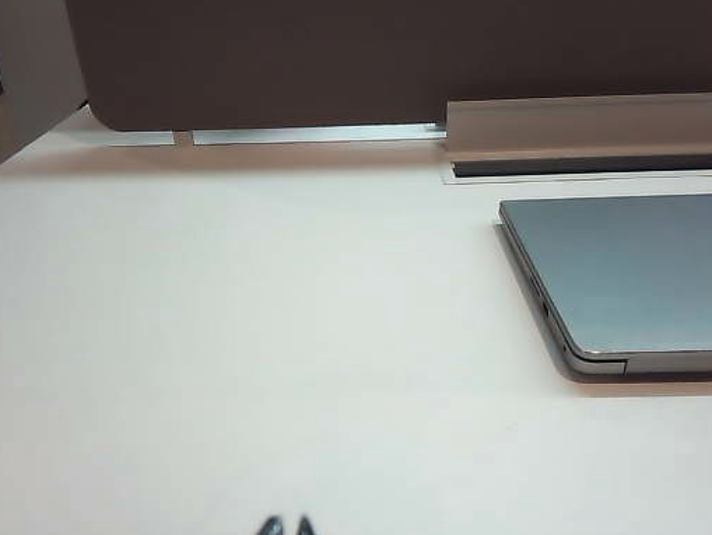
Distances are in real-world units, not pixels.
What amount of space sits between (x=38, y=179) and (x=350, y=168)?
337 millimetres

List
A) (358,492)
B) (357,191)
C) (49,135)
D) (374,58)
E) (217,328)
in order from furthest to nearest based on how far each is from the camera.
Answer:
(49,135) > (374,58) > (357,191) > (217,328) > (358,492)

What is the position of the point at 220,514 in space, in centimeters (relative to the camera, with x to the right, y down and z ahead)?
(-6.1, 11.2, 28.5)

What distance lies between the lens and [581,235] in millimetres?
478

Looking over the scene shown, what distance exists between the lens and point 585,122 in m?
0.715

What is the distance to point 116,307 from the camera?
44.8 cm

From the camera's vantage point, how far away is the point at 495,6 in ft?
2.266

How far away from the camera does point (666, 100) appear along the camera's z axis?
2.313ft

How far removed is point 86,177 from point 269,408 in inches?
18.06

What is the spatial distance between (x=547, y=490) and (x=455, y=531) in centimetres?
5.0

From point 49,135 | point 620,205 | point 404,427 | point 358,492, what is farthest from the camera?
point 49,135

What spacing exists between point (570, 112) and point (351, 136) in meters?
0.249

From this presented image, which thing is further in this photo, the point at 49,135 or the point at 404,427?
the point at 49,135

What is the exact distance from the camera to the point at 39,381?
1.232 ft

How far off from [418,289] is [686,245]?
192mm

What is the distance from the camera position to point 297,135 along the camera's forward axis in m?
0.779

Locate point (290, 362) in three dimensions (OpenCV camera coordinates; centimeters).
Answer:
(-4.0, 5.8, 38.5)

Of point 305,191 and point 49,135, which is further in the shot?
point 49,135

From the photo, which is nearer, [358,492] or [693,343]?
[358,492]

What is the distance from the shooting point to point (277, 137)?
78.4 centimetres

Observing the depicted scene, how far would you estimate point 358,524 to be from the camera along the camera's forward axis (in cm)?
27.7

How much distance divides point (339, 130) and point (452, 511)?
1.859 feet

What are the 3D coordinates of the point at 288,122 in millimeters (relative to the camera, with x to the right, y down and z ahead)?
(-80, -172, 760)
